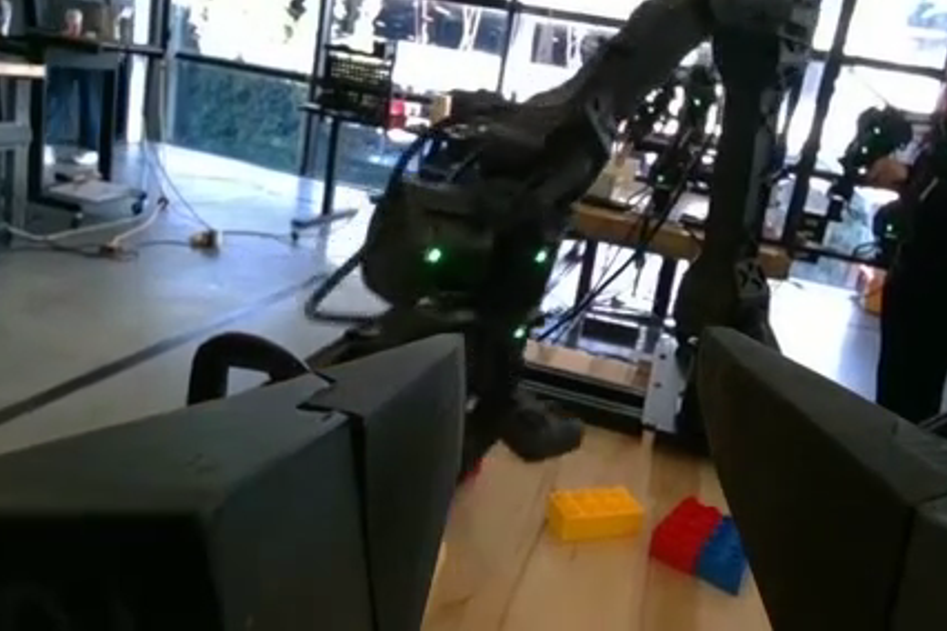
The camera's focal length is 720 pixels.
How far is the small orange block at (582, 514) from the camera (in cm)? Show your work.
Real span: about 7.0 cm
Endpoints: (547, 517), (643, 511)
Span in the image = sqrt((643 - 547)^2 + (517 - 511)^2) = 96 px
Depth = focal length * real span / span in the image = 720 * 7.0 / 96 = 52.5 cm
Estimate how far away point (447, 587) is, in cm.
43.2
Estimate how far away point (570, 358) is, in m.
0.824
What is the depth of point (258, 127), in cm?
470.8
